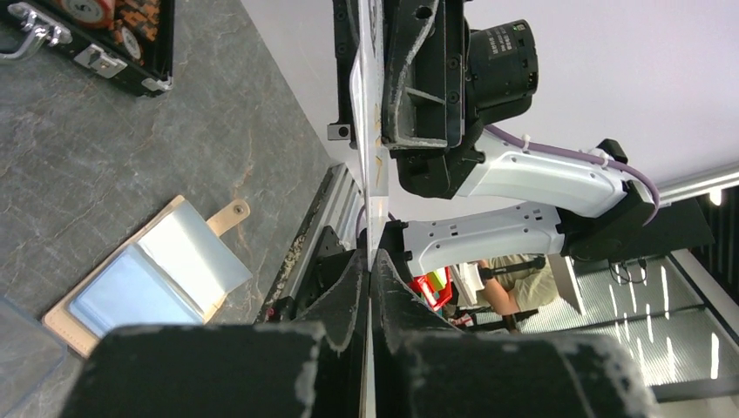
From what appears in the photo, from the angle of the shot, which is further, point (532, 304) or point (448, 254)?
point (532, 304)

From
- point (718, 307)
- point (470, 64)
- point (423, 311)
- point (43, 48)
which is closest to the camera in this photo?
point (423, 311)

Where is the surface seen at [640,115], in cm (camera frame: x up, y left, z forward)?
(17.1, -47.3, 66.8)

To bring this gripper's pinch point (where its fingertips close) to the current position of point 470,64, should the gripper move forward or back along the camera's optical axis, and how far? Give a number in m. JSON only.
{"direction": "forward", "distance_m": 0.122}

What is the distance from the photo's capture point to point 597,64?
24.67 inches

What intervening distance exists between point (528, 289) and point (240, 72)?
1.322m

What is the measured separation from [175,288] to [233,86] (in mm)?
304

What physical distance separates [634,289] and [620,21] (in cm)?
418.5

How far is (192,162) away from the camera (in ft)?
1.325

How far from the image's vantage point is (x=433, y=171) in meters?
0.323

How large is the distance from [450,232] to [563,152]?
164mm

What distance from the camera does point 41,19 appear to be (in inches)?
10.34

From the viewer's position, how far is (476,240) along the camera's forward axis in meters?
0.469

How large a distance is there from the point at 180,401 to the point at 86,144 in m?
0.356

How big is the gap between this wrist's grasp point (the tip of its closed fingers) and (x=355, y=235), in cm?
53.6

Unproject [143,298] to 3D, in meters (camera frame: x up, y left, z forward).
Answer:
(-0.069, 0.184, 0.296)

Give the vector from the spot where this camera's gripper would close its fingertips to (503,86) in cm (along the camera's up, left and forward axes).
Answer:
(11.0, -9.6, 12.7)

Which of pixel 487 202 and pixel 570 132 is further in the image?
pixel 487 202

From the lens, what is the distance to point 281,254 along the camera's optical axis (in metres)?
0.501

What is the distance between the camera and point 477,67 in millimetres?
271

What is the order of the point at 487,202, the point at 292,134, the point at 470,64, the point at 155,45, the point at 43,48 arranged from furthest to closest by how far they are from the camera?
the point at 487,202, the point at 292,134, the point at 155,45, the point at 43,48, the point at 470,64

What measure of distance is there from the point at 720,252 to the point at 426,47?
4498mm

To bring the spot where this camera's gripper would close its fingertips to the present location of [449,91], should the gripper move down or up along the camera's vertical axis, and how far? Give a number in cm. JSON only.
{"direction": "up", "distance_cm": 8.3}

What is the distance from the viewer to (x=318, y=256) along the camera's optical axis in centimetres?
56.9

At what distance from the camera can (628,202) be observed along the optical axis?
1.278 feet

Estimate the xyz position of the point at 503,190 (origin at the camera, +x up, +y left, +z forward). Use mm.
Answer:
(21, -127, 377)

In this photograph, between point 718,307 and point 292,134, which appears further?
point 718,307
